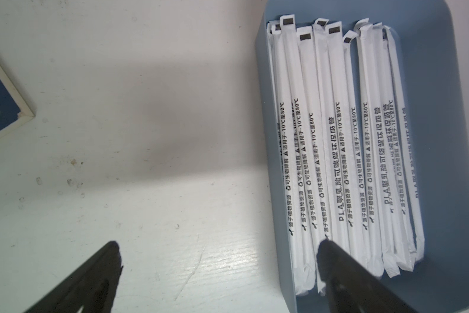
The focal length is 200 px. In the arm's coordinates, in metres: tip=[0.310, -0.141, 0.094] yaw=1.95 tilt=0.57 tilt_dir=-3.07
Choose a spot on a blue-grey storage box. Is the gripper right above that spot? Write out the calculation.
Blue-grey storage box: at (441, 288)
Where the gripper would land: (207, 205)
Gap right in the image ≈ 0.223 m
Gap up in the image ≈ -0.079 m
Image right, in the arm's axes = (cos(yaw), sin(yaw)) = (cos(1.95), sin(1.95)) = (-0.370, 0.929)
Image up, in the arm's axes = (-sin(yaw), cos(yaw)) = (-0.929, -0.370)
Move = gap right × image right + gap up × image up = 0.223 × (-0.370, 0.929) + (-0.079) × (-0.929, -0.370) = (-0.009, 0.236) m
New position = tip + move = (0.310, -0.141) + (-0.009, 0.236) = (0.301, 0.095) m
Length of the move = √((-0.009)² + 0.236²) = 0.236 m
Lined up (within 0.02 m)? 0.236 ≥ 0.02, so no
